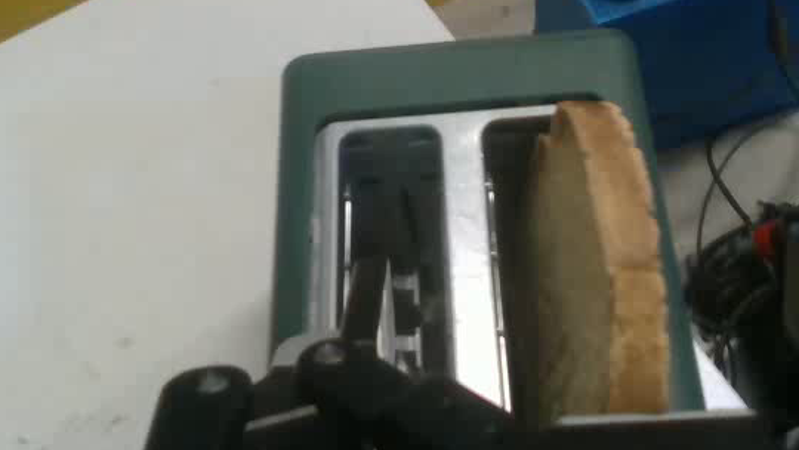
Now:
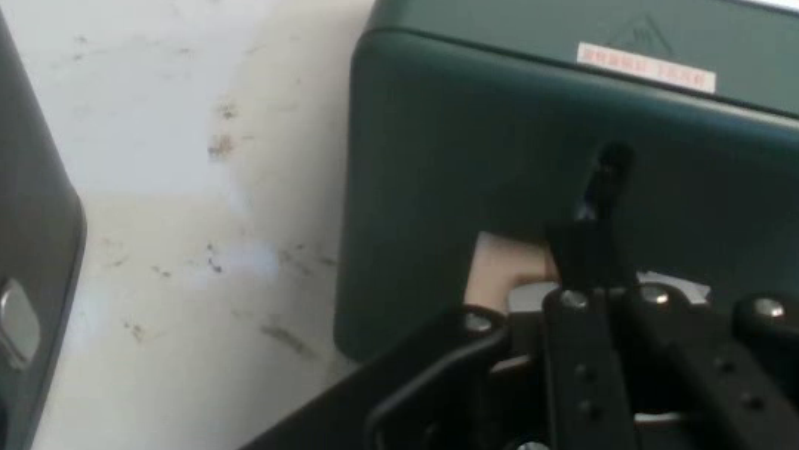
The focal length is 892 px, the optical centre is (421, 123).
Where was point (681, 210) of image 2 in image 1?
out of view
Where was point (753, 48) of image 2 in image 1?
out of view
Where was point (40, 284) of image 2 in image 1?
out of view
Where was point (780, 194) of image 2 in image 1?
out of view
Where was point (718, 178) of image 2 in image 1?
out of view
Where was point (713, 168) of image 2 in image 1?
out of view
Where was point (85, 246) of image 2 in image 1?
out of view
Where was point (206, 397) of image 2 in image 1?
out of view
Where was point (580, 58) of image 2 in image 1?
out of view
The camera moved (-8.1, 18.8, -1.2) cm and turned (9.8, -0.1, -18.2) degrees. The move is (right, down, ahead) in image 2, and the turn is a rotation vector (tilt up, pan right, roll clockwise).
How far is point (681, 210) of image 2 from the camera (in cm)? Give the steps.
In image 1: out of view, so can't triangulate
Depth ≈ 21.1 cm
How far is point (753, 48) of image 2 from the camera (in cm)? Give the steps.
In image 1: out of view, so can't triangulate
Depth ≈ 20.4 cm
